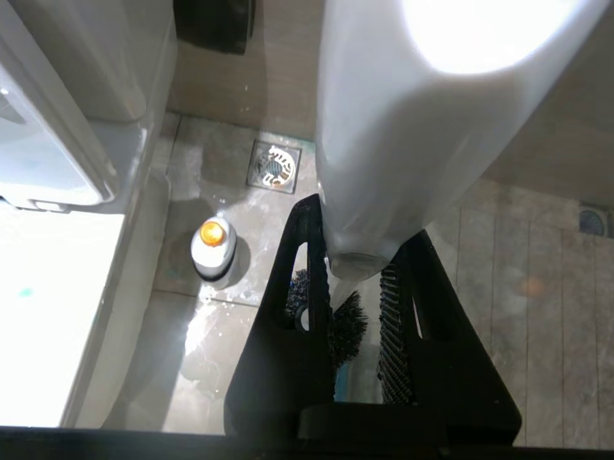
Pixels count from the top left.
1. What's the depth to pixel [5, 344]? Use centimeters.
34.2
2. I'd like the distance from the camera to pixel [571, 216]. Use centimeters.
95.8
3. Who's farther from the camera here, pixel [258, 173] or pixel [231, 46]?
pixel [258, 173]
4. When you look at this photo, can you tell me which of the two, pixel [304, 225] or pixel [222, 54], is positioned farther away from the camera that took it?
pixel [222, 54]
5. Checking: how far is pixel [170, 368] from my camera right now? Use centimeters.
73.3
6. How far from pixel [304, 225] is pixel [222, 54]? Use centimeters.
63.0
